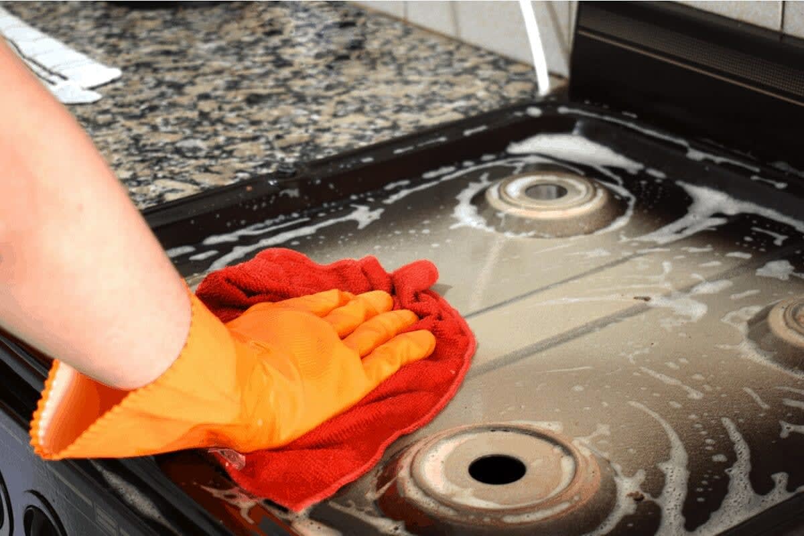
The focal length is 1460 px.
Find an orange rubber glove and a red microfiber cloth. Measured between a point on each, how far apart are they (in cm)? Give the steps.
Orange rubber glove: pixel (236, 380), depth ≈ 95.8 cm
Red microfiber cloth: pixel (372, 412), depth ≈ 103.5 cm
Offset in the image plane ≈ 9.2 cm
Depth offset = 103.5 − 95.8 = 7.7 cm
Straight-line distance = √(offset in the image plane² + depth offset²) = √(9.2² + 7.7²) = 12.0 cm
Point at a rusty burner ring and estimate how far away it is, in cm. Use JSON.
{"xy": [550, 204], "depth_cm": 131.5}
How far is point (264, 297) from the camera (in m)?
1.145
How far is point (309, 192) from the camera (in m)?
1.318
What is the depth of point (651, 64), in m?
1.382
